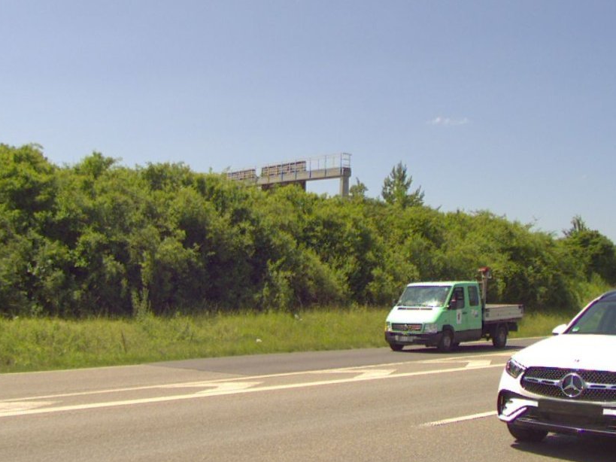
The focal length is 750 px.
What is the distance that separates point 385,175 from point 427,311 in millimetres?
26915

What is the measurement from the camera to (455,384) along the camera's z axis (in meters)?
13.2

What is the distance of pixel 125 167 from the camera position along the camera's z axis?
2828 centimetres

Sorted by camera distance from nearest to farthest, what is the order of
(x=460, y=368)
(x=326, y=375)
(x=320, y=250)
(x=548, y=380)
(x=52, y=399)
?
(x=548, y=380)
(x=52, y=399)
(x=326, y=375)
(x=460, y=368)
(x=320, y=250)

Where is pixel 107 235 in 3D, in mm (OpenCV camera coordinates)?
(-6766, 132, 24568)

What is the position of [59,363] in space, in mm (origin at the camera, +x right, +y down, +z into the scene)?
(-5662, 2874, 16343)

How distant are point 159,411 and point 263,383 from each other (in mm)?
3690

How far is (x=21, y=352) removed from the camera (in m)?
17.9

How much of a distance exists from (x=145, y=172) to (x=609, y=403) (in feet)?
86.1

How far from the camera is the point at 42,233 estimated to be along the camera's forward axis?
79.2ft

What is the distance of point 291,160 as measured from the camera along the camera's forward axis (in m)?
58.9

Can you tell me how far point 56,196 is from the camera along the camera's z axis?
966 inches

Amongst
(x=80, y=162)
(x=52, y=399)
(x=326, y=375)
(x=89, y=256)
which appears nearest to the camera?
(x=52, y=399)

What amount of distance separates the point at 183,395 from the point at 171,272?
1614 centimetres

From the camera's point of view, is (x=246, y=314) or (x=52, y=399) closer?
(x=52, y=399)

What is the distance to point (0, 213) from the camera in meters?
23.6

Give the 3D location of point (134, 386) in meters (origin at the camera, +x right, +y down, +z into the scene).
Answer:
(-2.92, 2.50, 12.16)

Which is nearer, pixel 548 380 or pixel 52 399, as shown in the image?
pixel 548 380

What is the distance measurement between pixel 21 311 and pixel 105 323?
2.63m

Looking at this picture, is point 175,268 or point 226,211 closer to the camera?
point 175,268

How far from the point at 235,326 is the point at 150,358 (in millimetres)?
7380

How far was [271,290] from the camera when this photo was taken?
29308mm

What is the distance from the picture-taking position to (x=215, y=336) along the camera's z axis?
2308 cm
